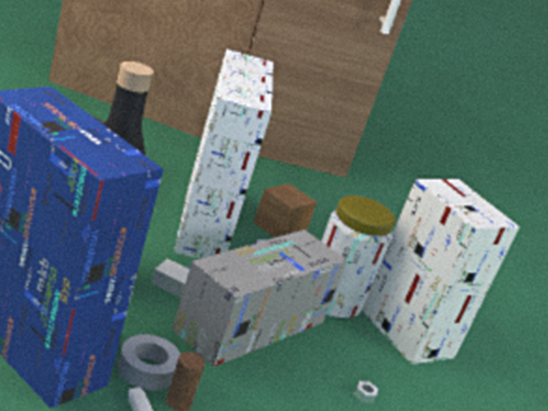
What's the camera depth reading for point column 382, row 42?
about 1.211 meters
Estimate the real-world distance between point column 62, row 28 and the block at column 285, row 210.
about 0.467 meters
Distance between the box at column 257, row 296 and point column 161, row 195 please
about 0.325 meters
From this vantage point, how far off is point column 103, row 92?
about 1.292 meters
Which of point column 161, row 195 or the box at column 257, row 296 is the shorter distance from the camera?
the box at column 257, row 296
